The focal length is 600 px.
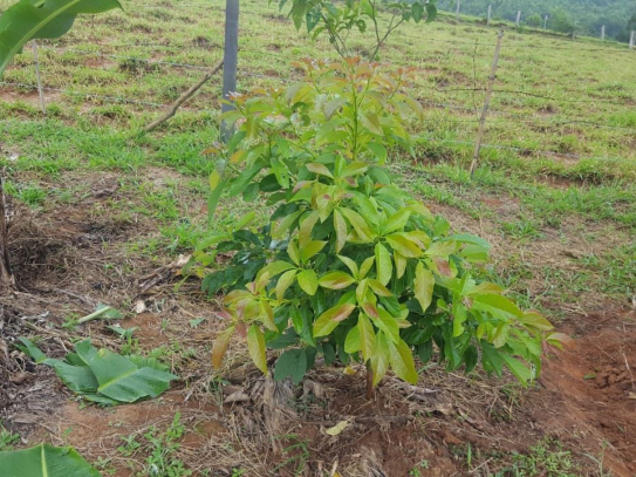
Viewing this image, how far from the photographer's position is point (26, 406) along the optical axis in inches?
81.1

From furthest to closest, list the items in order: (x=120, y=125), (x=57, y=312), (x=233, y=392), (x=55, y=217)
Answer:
(x=120, y=125)
(x=55, y=217)
(x=57, y=312)
(x=233, y=392)

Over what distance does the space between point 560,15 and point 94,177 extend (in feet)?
96.8

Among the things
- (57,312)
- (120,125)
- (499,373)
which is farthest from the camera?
(120,125)

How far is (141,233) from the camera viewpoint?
351 centimetres

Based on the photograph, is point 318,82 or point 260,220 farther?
point 260,220

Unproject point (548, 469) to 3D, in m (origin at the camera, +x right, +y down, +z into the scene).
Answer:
(0.78, 0.78, 2.03)

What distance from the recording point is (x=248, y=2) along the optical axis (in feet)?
40.4

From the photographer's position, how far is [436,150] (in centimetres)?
556

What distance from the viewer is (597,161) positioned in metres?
5.73

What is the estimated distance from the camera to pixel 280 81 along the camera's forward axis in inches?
257

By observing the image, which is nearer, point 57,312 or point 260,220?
point 57,312

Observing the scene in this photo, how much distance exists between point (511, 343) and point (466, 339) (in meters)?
0.14

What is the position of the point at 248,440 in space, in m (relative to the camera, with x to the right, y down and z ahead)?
(-0.23, 0.68, 2.01)

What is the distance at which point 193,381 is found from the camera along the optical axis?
2294 mm

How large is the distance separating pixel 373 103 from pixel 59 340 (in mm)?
1566

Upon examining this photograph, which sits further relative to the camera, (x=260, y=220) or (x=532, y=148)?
(x=532, y=148)

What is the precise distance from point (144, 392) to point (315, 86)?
1.24 m

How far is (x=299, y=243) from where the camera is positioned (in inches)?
65.8

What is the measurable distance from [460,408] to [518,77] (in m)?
8.38

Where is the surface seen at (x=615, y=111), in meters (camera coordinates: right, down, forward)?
(3.98, -1.69, 8.01)

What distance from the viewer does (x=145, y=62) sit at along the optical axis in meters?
6.80

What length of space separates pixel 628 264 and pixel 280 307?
2948mm
